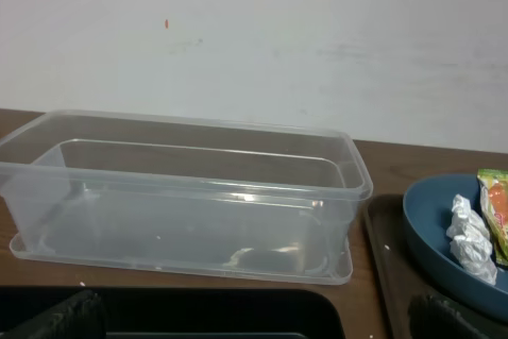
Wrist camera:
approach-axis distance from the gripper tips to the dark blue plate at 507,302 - 127 mm.
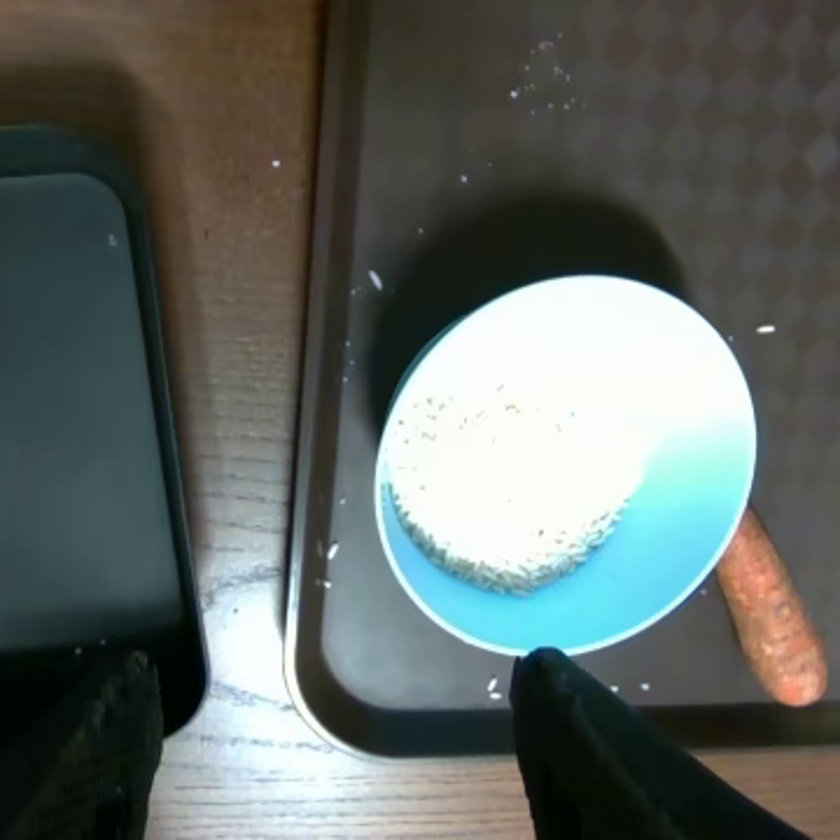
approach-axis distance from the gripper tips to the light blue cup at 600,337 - 163 mm.
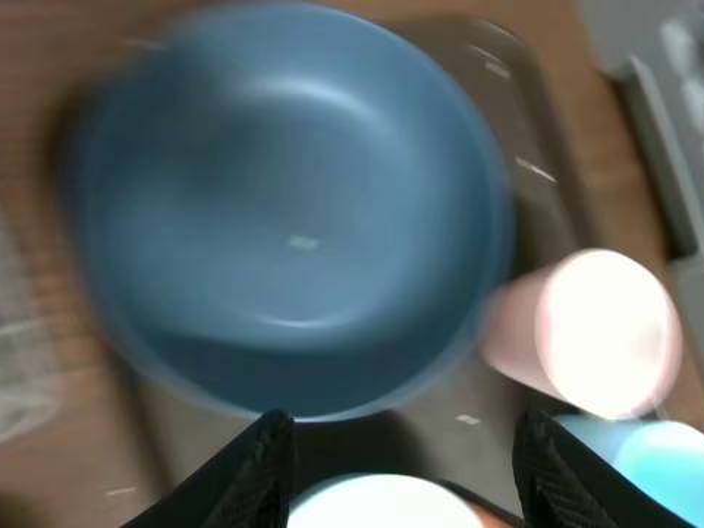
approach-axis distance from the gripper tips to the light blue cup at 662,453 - 109 mm.
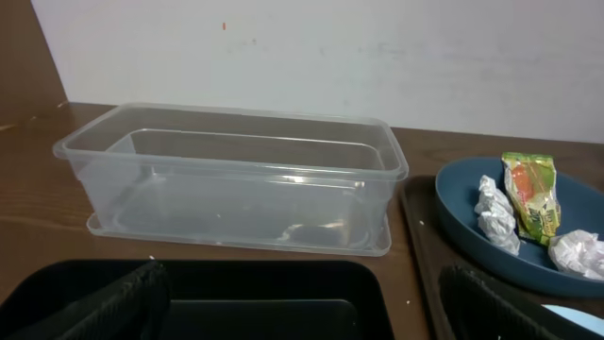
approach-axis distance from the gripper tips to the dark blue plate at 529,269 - 126 mm.
